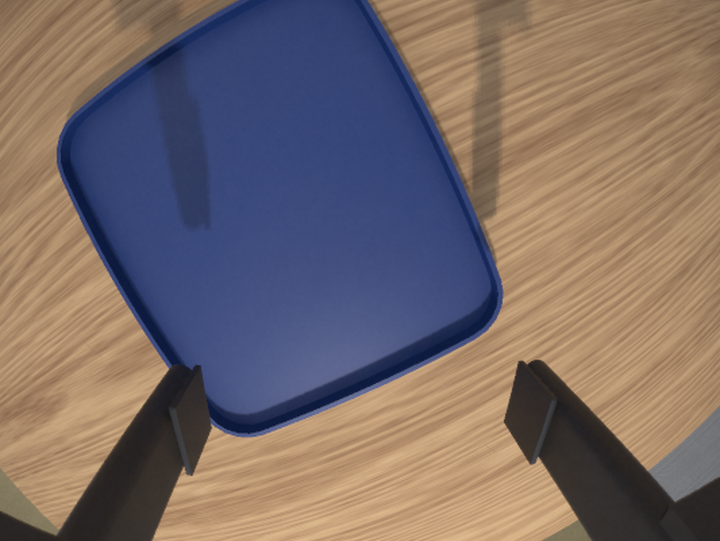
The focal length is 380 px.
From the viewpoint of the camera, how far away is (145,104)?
0.127m

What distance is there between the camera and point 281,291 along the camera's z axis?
152mm

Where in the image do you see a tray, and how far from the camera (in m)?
[281, 206], 0.143 m

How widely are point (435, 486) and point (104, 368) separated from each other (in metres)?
0.192

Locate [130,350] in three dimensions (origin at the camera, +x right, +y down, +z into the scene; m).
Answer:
(-0.110, 0.040, 0.157)

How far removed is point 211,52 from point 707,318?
0.330 meters

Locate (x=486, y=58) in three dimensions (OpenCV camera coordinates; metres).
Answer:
(0.054, -0.087, 0.136)

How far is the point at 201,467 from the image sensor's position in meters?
0.179

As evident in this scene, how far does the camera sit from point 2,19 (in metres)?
0.103

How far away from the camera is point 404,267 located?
0.504ft

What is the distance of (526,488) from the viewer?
0.204 m

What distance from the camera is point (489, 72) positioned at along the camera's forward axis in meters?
0.138

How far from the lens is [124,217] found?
0.138 metres

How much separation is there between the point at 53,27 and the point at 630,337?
1.134ft

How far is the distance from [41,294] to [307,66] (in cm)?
17.0

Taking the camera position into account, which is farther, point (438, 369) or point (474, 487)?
point (474, 487)
